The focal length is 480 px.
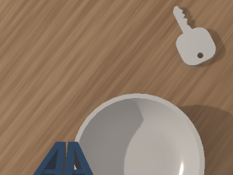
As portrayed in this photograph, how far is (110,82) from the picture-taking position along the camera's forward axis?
0.338m

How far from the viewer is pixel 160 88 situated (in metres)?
0.330

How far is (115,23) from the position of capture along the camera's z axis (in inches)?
13.53

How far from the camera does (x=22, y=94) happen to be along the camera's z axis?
349 mm

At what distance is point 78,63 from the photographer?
13.56 inches
